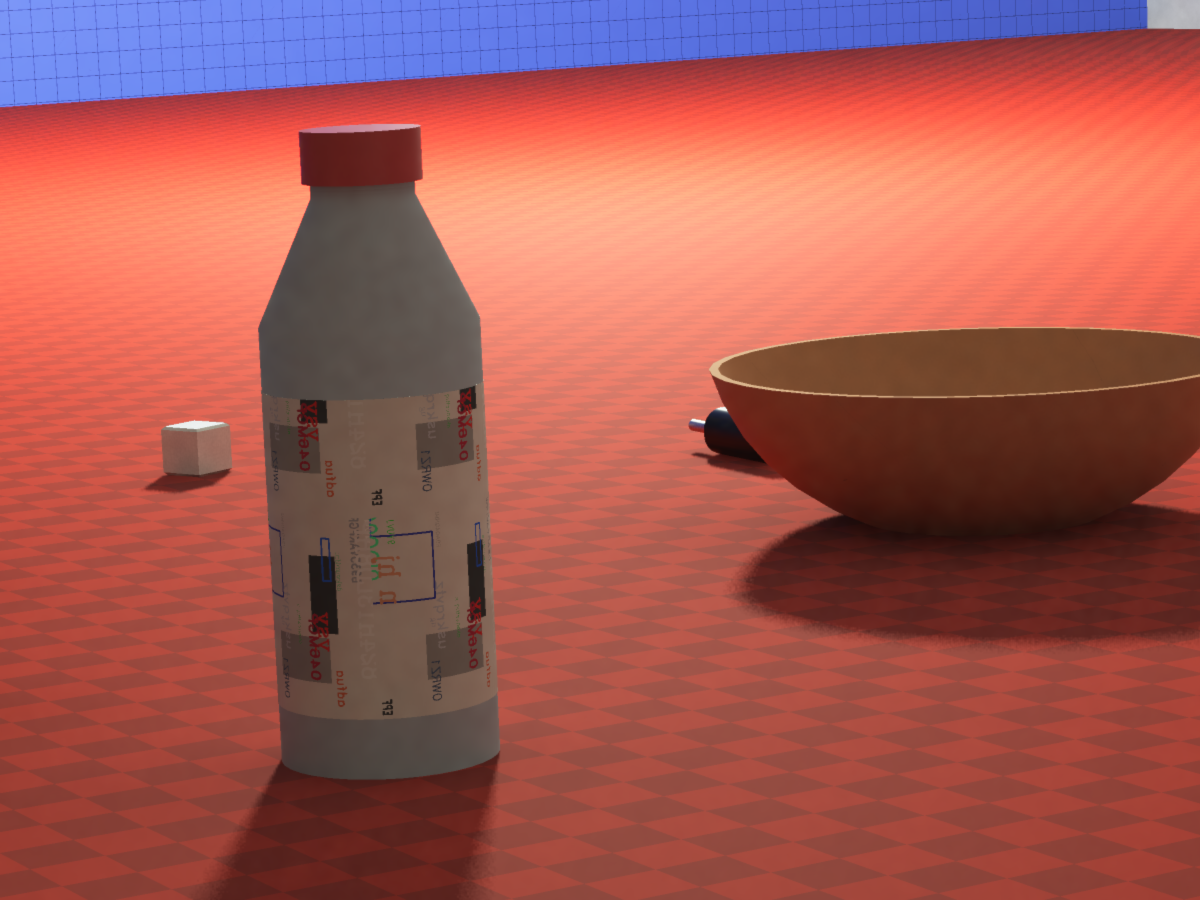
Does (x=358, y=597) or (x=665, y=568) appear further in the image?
(x=665, y=568)

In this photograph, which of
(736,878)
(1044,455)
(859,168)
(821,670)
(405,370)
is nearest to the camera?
(736,878)

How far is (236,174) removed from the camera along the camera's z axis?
9.740 ft

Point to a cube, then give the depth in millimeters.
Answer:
(196, 448), 1378 millimeters

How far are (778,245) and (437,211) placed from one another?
40.9 centimetres

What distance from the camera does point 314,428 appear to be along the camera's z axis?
2.891ft

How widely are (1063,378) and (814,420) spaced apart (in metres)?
0.17

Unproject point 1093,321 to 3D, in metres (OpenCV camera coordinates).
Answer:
(0.237, -0.062, 1.751)

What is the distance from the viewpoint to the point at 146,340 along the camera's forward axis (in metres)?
1.83

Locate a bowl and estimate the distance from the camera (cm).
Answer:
[971, 439], 114.0 cm

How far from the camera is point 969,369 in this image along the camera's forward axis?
1303mm

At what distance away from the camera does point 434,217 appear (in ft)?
8.15

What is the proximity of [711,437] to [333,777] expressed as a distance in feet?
1.65

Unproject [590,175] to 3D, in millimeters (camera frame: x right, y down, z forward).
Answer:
(-7, -211, 2802)

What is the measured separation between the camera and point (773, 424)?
46.31 inches

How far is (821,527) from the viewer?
3.994 ft

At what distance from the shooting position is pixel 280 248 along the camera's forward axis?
2303 mm

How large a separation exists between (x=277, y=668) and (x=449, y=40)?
3.64 m

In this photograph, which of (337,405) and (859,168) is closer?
(337,405)
